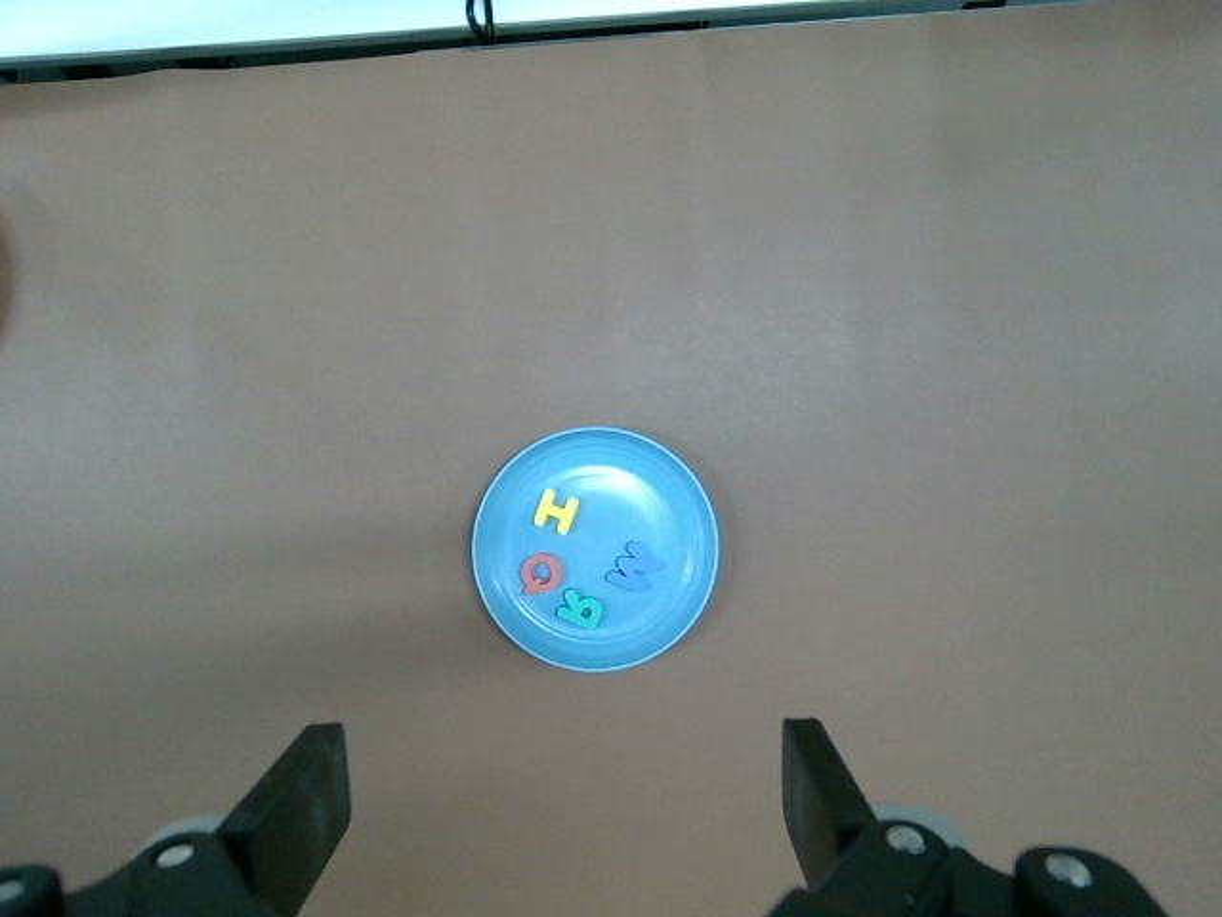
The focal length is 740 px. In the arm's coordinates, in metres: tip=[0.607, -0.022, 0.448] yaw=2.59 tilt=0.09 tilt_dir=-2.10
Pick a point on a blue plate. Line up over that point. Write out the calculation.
Blue plate: at (596, 526)
Going straight down, the gripper lands at: (598, 519)
Offset right in the image ≈ -0.002 m
Offset up in the image ≈ -0.006 m
Image right, in the arm's axes = (cos(yaw), sin(yaw)) = (cos(2.59), sin(2.59)) = (-0.852, 0.524)
Image up, in the arm's axes = (-sin(yaw), cos(yaw)) = (-0.524, -0.852)
Move = offset right * image right + offset up * image up = -0.002 * (-0.852, 0.524) + (-0.006) * (-0.524, -0.852) = (0.005, 0.004) m
Target = tip + move = (0.607, -0.022) + (0.005, 0.004) = (0.612, -0.018) m
Distance to move = sqrt(0.005^2 + 0.004^2) = 0.006 m
Lined up already (within 0.02 m)? 0.006 < 0.02, so yes
